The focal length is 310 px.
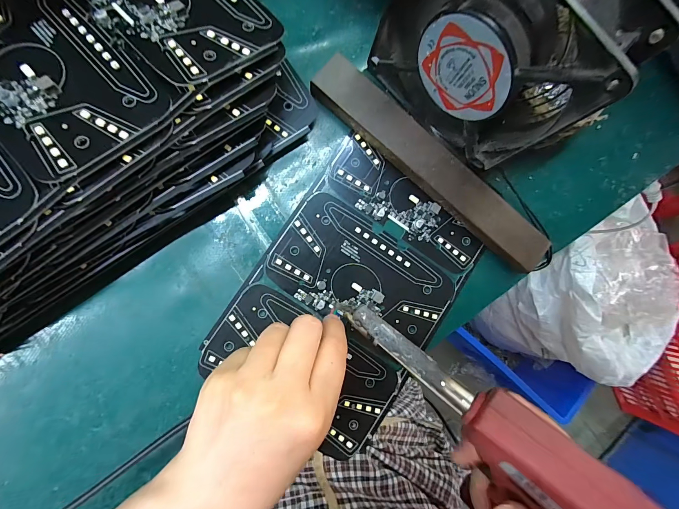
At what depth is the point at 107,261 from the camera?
0.19m

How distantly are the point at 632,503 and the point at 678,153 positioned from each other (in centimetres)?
29.4

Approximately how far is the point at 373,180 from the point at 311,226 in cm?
5.9

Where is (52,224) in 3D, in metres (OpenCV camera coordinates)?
(-0.143, -0.015, 0.153)

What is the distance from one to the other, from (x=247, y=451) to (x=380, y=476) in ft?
0.68

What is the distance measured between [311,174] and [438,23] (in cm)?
11.7

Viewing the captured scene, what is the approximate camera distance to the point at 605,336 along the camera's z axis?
62.2 centimetres

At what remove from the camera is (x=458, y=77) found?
181 millimetres

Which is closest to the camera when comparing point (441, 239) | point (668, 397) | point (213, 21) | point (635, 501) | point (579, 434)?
point (635, 501)

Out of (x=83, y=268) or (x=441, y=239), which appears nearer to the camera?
(x=83, y=268)

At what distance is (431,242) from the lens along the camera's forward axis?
0.23m

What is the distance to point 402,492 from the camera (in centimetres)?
29.4

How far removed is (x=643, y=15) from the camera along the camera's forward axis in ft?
0.43

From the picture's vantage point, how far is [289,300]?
0.719 feet

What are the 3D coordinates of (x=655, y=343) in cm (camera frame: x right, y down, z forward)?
(66.2, 18.7, 64.6)

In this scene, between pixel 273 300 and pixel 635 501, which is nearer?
pixel 635 501

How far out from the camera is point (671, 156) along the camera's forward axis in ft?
0.88

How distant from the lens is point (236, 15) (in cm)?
18.2

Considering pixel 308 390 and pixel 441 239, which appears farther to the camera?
pixel 441 239

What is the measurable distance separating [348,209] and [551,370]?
953mm

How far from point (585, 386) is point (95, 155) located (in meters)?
1.04

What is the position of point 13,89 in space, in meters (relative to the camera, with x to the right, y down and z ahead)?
(-0.165, -0.083, 0.156)

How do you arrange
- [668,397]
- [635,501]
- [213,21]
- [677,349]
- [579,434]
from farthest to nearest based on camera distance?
[579,434] → [668,397] → [677,349] → [213,21] → [635,501]
